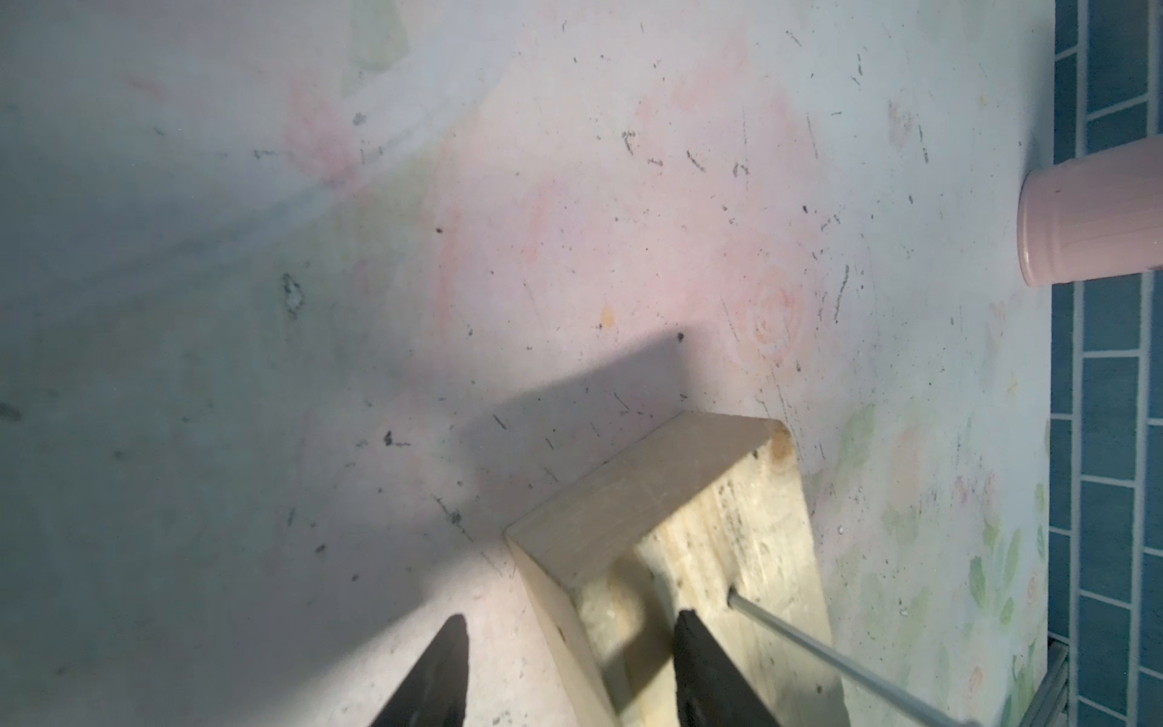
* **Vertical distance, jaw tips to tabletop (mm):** 25
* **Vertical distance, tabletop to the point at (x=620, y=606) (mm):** 40
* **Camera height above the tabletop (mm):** 104
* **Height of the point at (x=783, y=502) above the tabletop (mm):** 40
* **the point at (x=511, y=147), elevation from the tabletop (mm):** 0
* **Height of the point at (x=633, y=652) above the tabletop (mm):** 40
